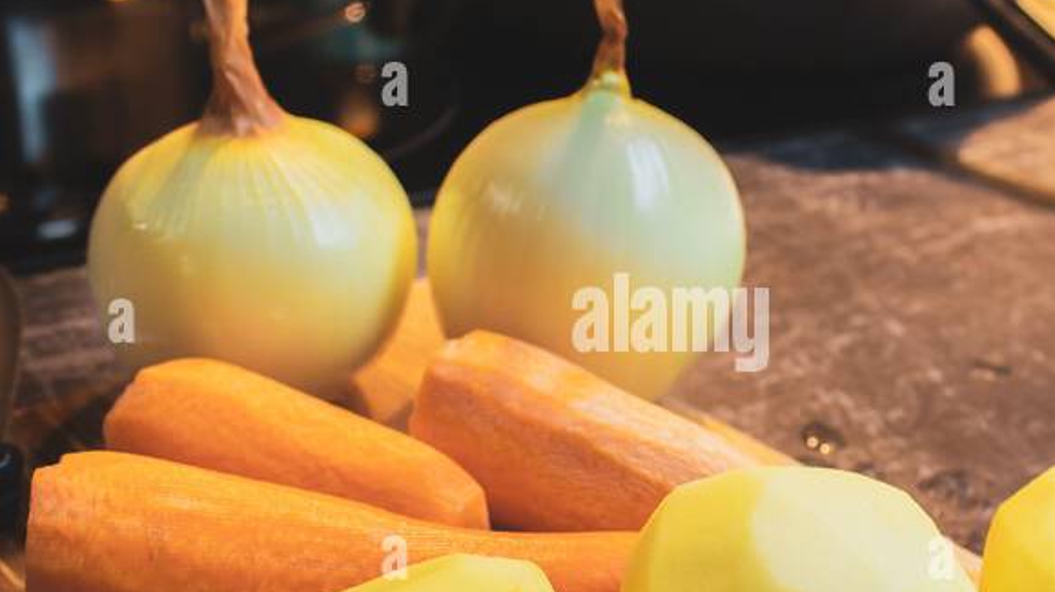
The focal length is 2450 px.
For pixel [609, 210] versus pixel [738, 545], the deeper object is pixel [609, 210].
The peeled carrot at [243, 563] has a depth from the camera of 453 mm.
The camera sees the yellow onion at [587, 204] at a depth of 513 mm.
Pixel [860, 113] appears at a camera distance of 749 mm.
